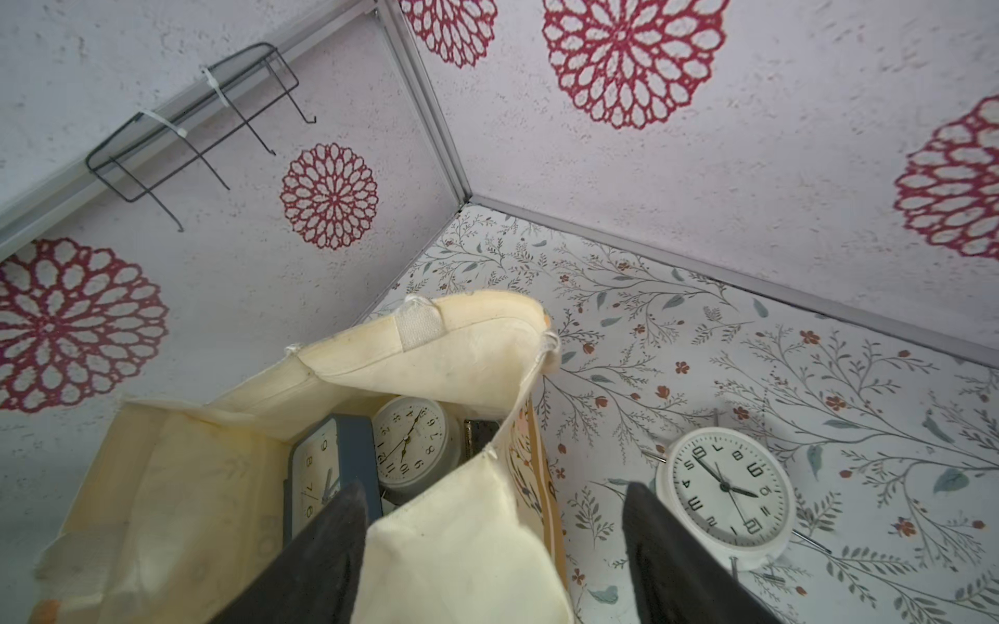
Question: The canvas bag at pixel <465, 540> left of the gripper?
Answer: yes

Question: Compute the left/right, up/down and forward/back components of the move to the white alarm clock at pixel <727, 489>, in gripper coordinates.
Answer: right: 21.5 centimeters; down: 20.1 centimeters; forward: 15.9 centimeters

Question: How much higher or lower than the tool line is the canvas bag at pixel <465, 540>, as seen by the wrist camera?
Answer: down: 10.9 centimeters

